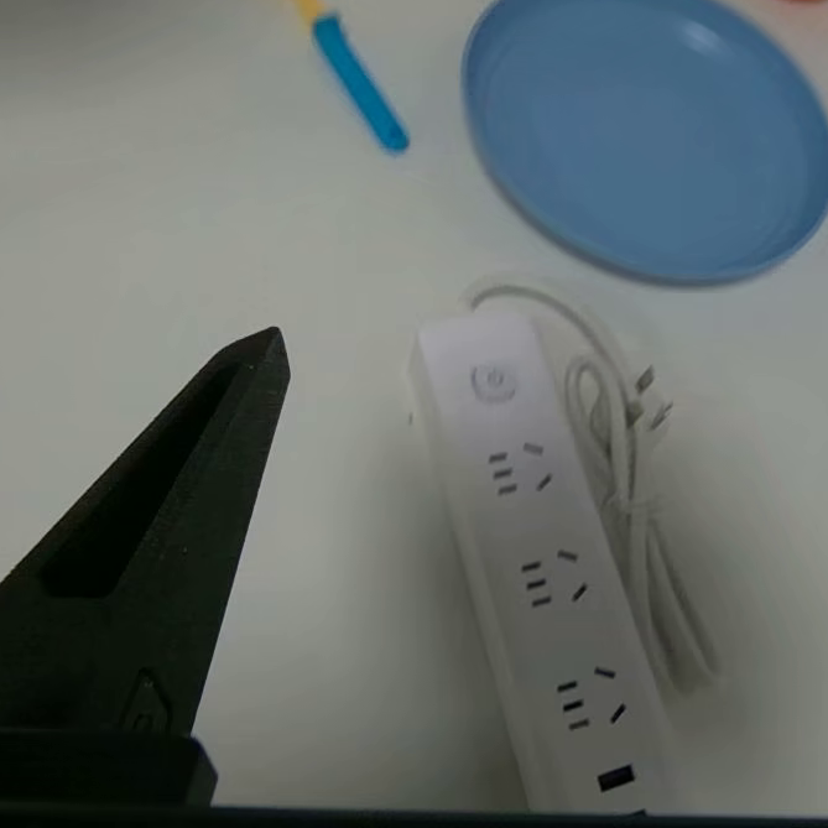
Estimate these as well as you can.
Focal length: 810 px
Prompt: Do you know how wide the plate is in inches?
Response: 7.9

